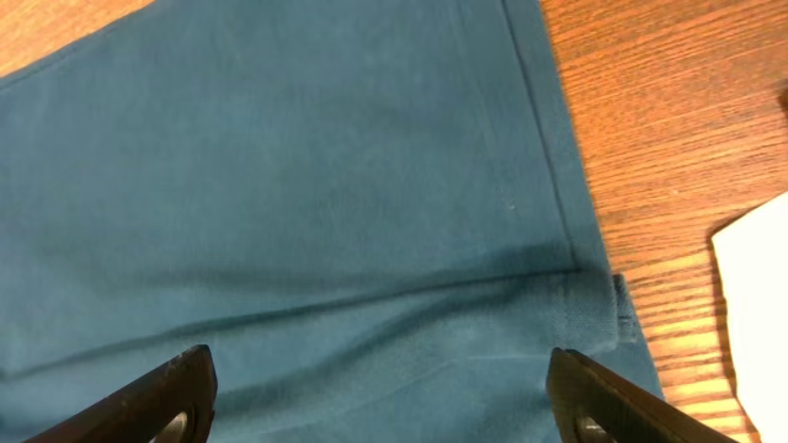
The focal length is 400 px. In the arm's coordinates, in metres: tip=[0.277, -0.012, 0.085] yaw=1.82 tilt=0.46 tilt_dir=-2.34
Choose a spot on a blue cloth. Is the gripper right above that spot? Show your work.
Blue cloth: pixel (293, 195)
Where the gripper would land: (442, 285)
Gap right in the picture ≈ -0.078 m
Gap up in the picture ≈ 0.043 m
Picture right, in the arm's axes = (cos(yaw), sin(yaw)) = (cos(1.82), sin(1.82)) = (-0.247, 0.969)
Picture up, in the arm's axes = (-sin(yaw), cos(yaw)) = (-0.969, -0.247)
Move = gap right × picture right + gap up × picture up = -0.078 × (-0.247, 0.969) + 0.043 × (-0.969, -0.247) = (-0.022, -0.086) m
Target = tip + move = (0.277, -0.012) + (-0.022, -0.086) = (0.255, -0.098) m
Length of the move = √((-0.022)² + (-0.086)²) = 0.089 m
Lined up (within 0.02 m)? 0.089 ≥ 0.02, so no
